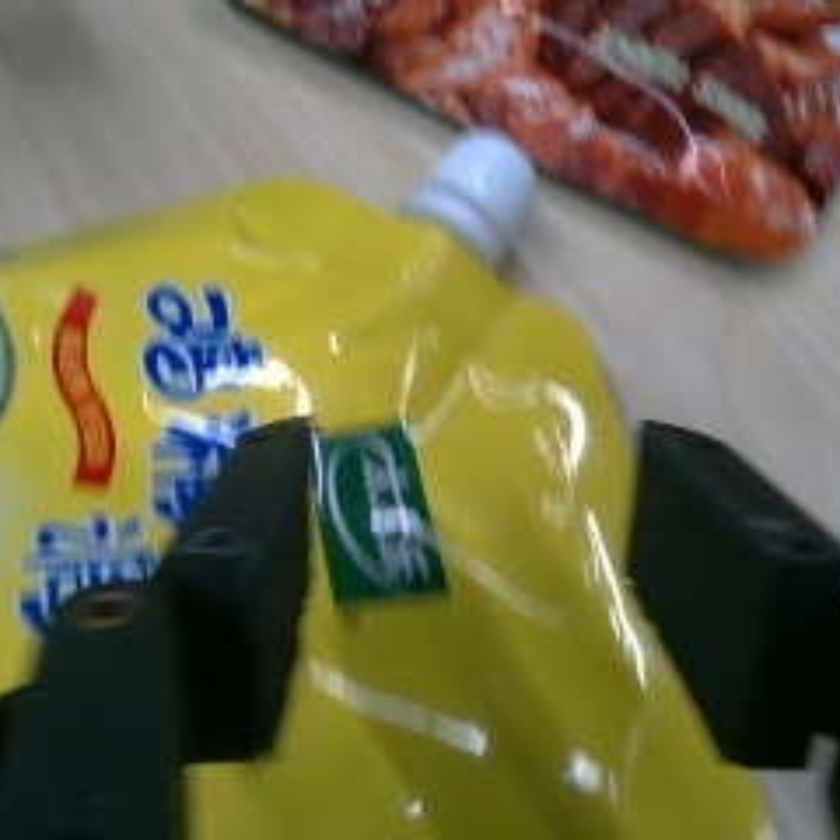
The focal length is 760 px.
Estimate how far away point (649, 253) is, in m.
0.161
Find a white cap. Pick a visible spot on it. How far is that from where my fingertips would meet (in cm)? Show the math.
Where the fingertips would meet: pixel (458, 464), depth: about 11.2 cm
White cap: pixel (474, 197), depth: about 14.1 cm
Forward = object depth - fingertip depth = 14.1 - 11.2 = 2.9 cm
Right of the fingertips: about 0.5 cm
Down from the fingertips: about -4.8 cm
Straight-line distance = sqrt(forward^2 + right^2 + down^2) = sqrt(2.9^2 + 0.5^2 + (-4.8)^2) = 5.6 cm
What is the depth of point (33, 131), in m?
0.183
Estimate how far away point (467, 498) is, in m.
0.127
